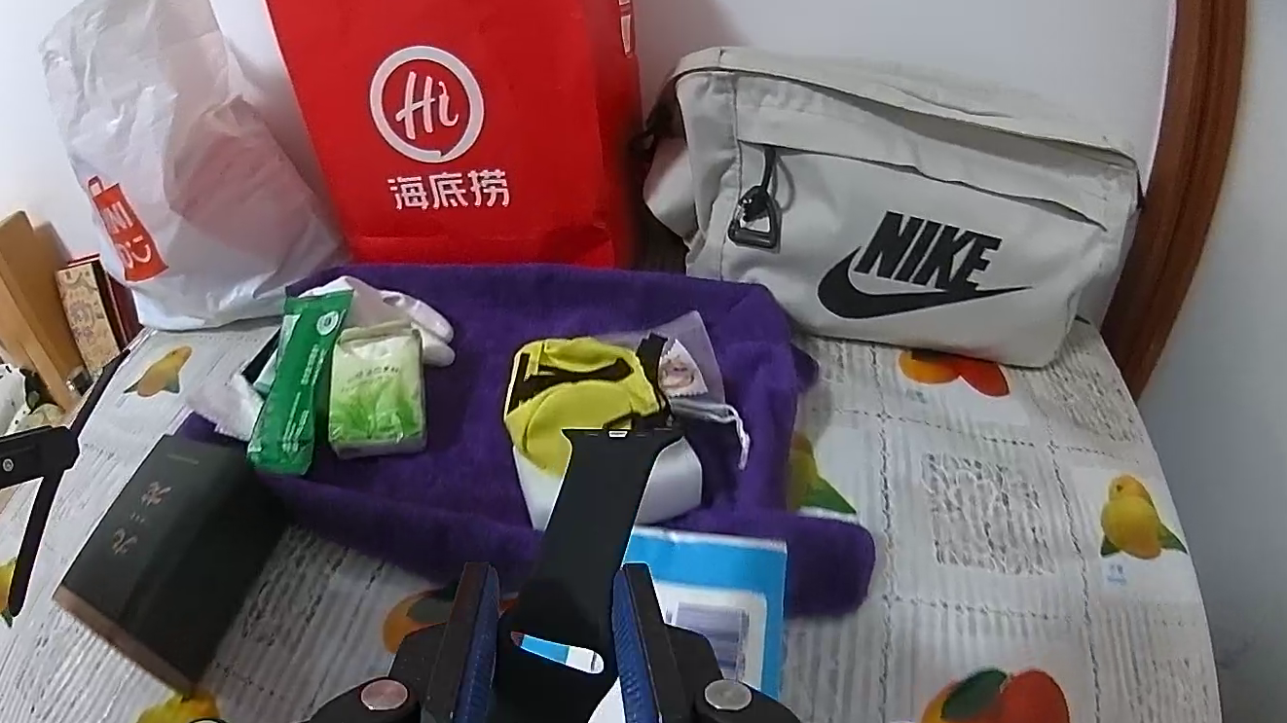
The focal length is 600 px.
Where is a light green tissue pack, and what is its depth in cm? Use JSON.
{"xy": [378, 370], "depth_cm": 33.5}
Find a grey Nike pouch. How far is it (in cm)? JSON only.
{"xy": [902, 207], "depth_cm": 29.1}
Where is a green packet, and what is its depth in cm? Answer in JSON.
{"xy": [280, 445], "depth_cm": 31.8}
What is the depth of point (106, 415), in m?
0.426
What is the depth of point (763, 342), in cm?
31.7
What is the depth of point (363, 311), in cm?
36.2
